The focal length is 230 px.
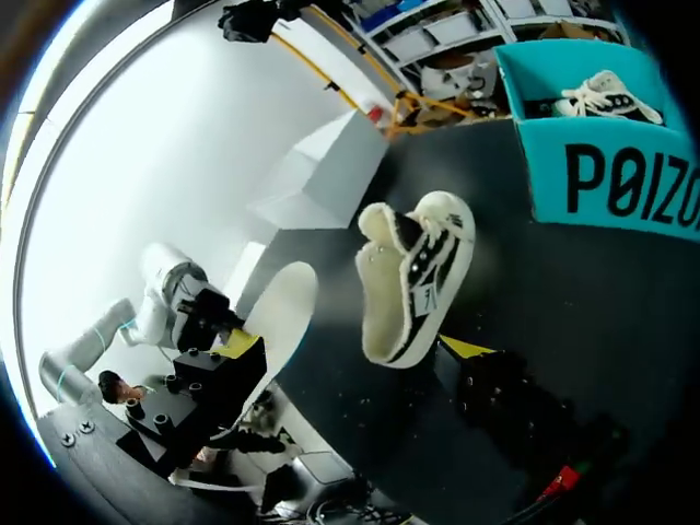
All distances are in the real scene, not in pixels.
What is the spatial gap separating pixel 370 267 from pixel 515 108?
0.252 meters

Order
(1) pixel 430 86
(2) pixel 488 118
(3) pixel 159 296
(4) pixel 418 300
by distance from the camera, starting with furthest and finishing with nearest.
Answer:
(1) pixel 430 86 → (2) pixel 488 118 → (3) pixel 159 296 → (4) pixel 418 300

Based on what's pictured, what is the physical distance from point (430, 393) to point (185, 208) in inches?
63.55

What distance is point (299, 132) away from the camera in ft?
5.388

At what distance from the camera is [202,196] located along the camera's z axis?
1279mm

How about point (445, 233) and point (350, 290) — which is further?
point (350, 290)

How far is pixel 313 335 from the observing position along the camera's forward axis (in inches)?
16.74

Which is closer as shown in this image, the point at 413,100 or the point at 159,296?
the point at 159,296

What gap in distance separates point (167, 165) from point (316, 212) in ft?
4.446

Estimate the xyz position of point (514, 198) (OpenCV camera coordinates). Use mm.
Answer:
(244, -90, 271)

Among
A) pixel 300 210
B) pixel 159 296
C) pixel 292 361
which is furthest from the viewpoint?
pixel 300 210

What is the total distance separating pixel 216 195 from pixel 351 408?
1.536 m

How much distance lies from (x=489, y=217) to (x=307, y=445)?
1.496 meters

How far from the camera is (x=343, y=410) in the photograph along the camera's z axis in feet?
0.968

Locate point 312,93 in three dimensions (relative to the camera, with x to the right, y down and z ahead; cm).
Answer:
(-33.5, -145.8, 163.8)

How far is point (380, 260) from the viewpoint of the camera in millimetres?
288

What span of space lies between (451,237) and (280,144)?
169.1 cm

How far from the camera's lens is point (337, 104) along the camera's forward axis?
181.9 cm

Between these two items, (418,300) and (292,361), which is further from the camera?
(292,361)

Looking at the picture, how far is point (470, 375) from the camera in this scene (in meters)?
0.068

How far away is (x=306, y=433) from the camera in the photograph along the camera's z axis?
110.8 centimetres

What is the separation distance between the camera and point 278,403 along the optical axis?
1.409 meters

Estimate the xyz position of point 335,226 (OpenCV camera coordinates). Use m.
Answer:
(-0.036, -0.077, 0.551)
